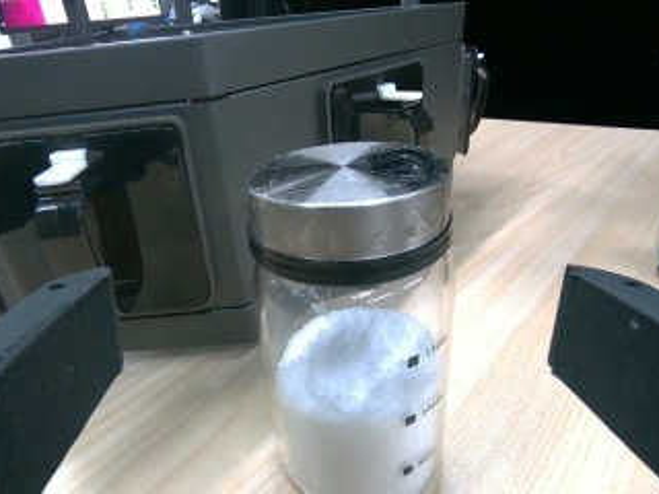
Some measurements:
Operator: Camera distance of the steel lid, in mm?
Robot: 97 millimetres
